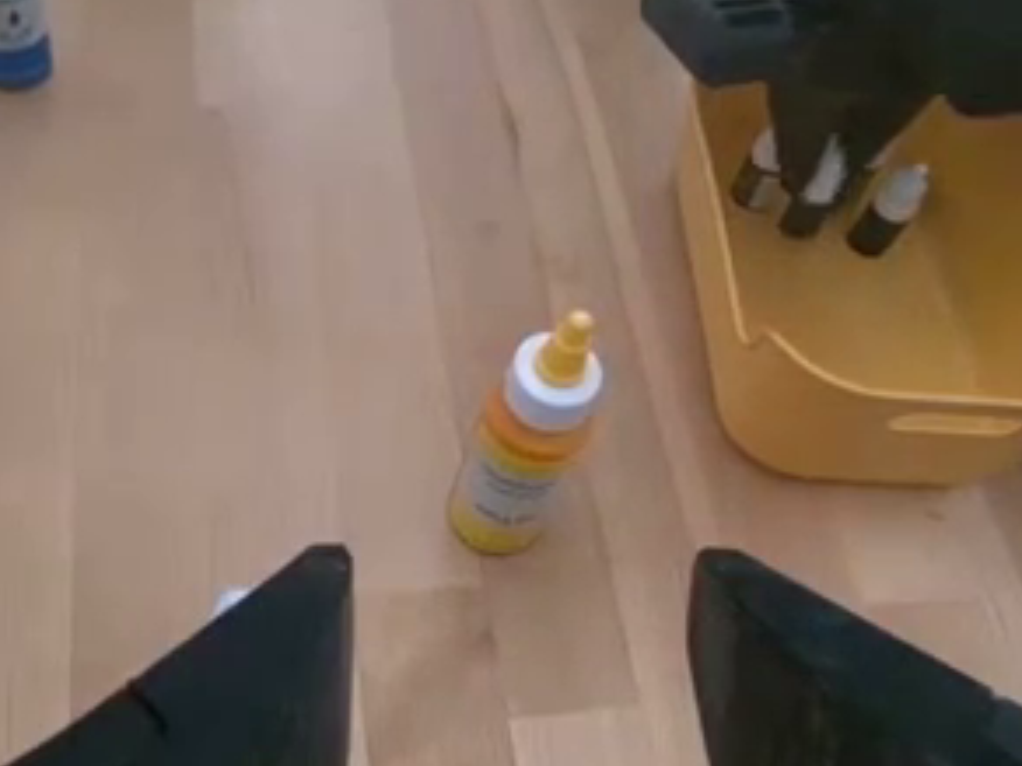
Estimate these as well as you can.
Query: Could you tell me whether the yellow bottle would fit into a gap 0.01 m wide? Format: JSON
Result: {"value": false}
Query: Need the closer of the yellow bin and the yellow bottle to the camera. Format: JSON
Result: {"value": "yellow bottle"}
